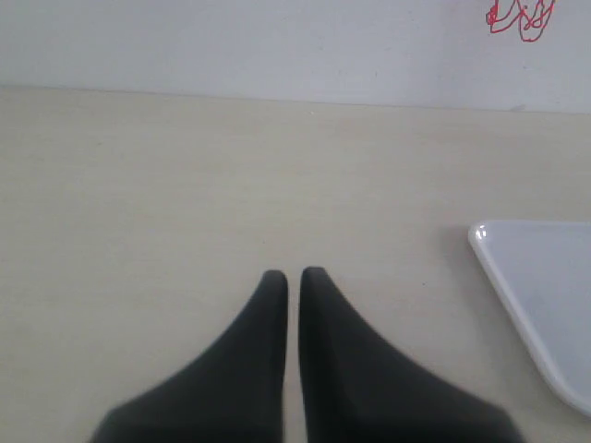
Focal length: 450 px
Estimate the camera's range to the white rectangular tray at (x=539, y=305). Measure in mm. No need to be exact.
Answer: 364 millimetres
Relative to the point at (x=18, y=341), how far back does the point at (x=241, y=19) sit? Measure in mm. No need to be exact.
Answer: 305 millimetres
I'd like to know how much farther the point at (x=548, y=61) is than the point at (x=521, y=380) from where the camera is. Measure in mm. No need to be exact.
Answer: 345 millimetres
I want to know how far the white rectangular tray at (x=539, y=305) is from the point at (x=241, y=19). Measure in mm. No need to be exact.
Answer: 496 millimetres
